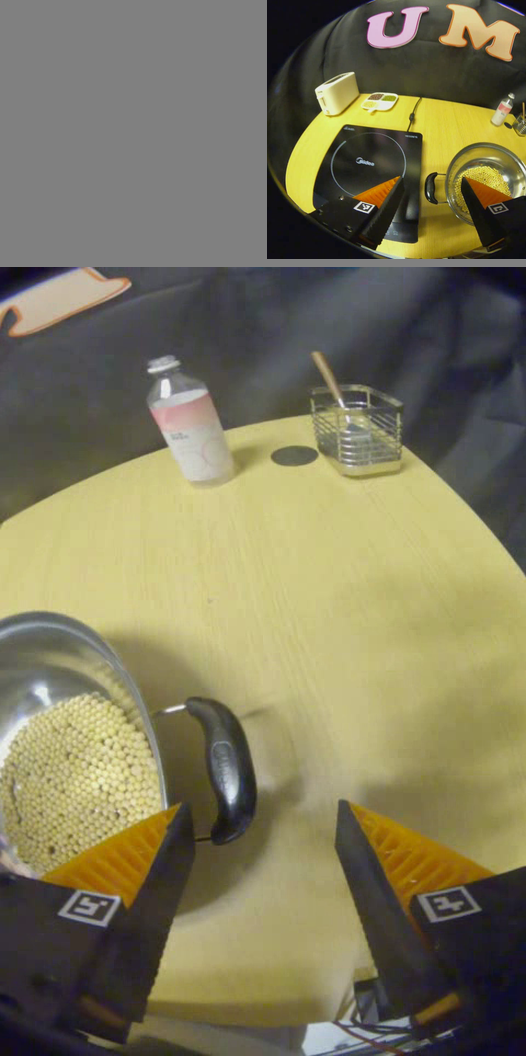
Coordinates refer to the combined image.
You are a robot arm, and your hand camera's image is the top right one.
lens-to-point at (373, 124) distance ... 42.6 cm.
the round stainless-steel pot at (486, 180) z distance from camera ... 19.6 cm.
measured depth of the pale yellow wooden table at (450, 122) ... 41.0 cm.
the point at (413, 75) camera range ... 47.0 cm.
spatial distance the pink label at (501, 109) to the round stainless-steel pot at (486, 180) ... 31.9 cm.
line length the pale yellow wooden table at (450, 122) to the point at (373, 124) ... 29.9 cm.
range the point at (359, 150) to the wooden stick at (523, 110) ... 68.7 cm.
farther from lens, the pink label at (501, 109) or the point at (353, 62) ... The point at (353, 62).
